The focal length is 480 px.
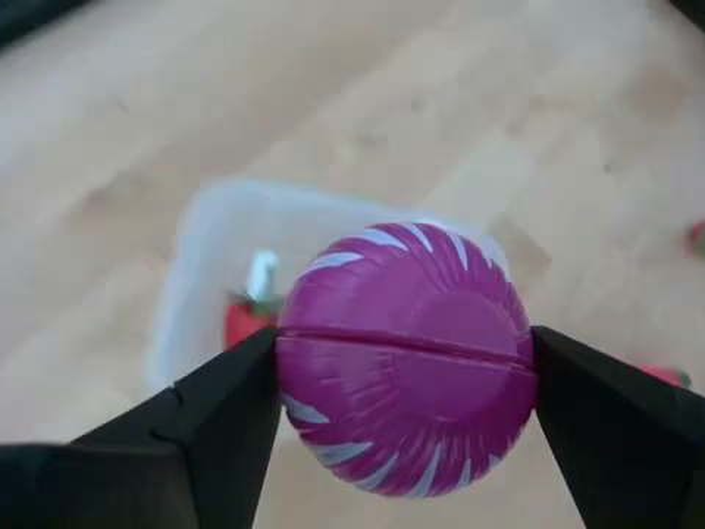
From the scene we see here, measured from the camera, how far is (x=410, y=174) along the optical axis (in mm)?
329

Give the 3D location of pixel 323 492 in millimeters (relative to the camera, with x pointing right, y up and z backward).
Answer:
(-16, -126, -261)

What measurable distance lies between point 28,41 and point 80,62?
0.04m

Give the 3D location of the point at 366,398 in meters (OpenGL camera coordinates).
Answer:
(0.003, -0.024, -0.084)

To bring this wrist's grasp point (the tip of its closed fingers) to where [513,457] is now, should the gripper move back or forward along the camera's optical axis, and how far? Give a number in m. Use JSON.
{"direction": "forward", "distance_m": 0.171}

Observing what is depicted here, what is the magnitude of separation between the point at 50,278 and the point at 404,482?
264mm

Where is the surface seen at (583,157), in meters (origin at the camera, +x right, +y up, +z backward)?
(0.177, 0.081, -0.356)

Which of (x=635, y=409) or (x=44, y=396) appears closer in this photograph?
(x=635, y=409)

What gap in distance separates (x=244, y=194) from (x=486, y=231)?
0.537ft

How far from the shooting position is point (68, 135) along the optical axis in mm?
302

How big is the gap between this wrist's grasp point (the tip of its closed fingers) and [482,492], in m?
0.21

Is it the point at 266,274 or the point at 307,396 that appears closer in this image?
the point at 307,396

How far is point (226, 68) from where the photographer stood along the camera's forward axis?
334 millimetres

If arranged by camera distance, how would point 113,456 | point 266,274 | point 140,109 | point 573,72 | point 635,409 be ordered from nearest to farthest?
point 113,456 < point 635,409 < point 266,274 < point 140,109 < point 573,72

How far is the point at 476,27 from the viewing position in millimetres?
380

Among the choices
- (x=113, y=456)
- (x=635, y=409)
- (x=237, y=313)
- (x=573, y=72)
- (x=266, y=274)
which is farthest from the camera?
(x=573, y=72)

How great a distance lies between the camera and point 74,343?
0.875 feet

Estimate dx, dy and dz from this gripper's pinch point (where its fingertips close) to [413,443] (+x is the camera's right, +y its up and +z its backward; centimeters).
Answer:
(-0.3, -1.2, 2.5)

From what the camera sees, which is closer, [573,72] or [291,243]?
[291,243]

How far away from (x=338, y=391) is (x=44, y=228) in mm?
271

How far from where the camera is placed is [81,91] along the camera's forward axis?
31.3cm

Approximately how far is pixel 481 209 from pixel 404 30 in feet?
0.51

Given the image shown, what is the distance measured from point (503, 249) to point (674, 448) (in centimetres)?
27.1

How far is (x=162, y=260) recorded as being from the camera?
0.943ft

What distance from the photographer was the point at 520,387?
0.09 meters

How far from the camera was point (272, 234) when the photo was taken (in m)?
0.30

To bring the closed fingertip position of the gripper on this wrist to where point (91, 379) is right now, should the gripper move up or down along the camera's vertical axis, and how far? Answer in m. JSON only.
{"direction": "down", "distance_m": 0.043}
